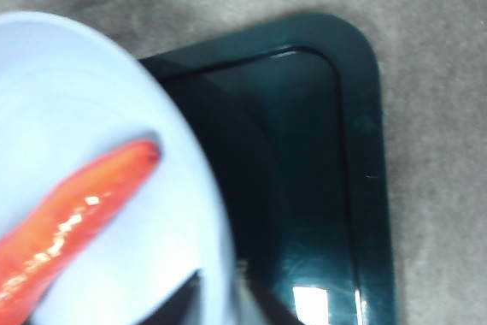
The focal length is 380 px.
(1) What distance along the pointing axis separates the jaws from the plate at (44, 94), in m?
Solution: It's 0.089 m.
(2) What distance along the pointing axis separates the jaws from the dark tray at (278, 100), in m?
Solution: It's 0.049 m.
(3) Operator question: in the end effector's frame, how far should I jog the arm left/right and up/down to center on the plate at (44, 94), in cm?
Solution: Move the gripper 8.6 cm left and 5.4 cm up.
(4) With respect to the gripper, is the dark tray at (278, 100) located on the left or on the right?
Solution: I'd say right.
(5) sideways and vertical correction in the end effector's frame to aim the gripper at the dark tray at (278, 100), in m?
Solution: You'd move 0.022 m right and 0.056 m up.
